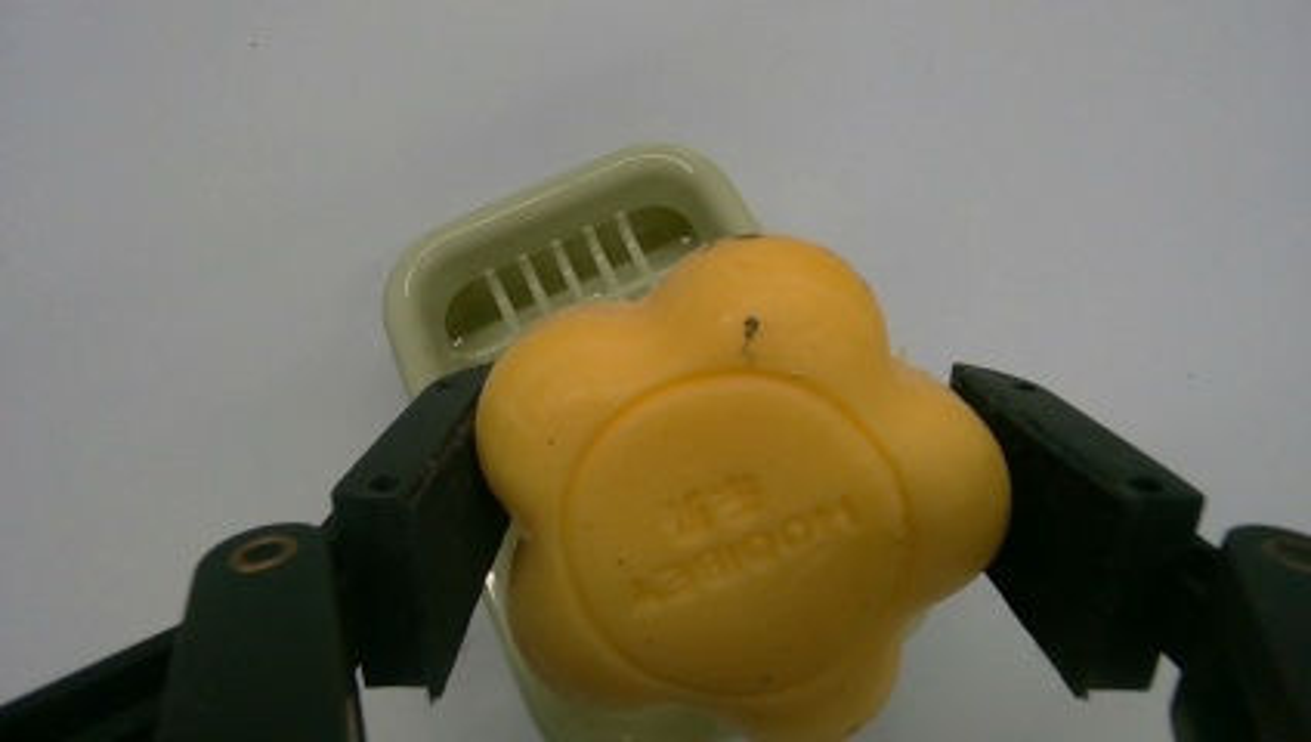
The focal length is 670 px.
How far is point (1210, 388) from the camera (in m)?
0.169
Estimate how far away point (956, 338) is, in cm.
17.5
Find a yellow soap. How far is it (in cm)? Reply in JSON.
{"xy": [749, 480], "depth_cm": 6.8}
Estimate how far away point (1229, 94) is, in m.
0.197
